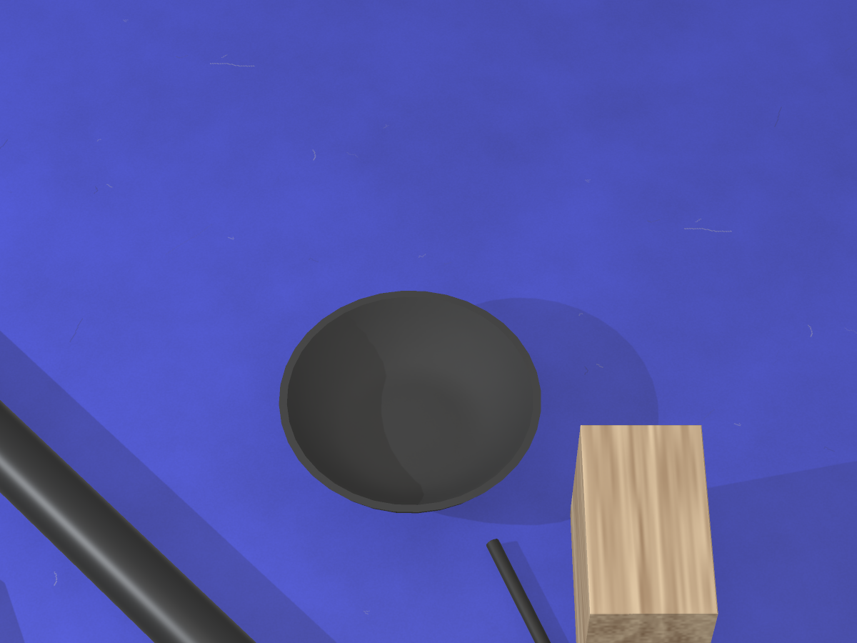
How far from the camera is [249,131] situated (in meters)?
0.906

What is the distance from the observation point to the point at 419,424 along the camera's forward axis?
0.819 metres

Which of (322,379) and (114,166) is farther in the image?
(114,166)

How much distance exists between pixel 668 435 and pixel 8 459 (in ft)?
0.791

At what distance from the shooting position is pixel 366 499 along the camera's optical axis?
0.775 meters

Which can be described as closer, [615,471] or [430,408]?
[615,471]

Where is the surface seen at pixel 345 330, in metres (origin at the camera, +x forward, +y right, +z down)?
(0.824, -0.032, 0.003)

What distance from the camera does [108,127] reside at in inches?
35.69

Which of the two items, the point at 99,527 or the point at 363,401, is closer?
the point at 99,527

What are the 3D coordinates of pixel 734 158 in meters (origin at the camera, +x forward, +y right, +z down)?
(0.898, 0.128, -0.069)

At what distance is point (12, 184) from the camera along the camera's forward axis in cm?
88.9

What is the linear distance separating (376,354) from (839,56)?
0.257 metres

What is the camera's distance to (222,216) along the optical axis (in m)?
0.880

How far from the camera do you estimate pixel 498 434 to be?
81.0cm

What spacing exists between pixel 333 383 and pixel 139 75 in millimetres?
186

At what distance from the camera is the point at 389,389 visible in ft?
2.715

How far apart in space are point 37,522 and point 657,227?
279 millimetres
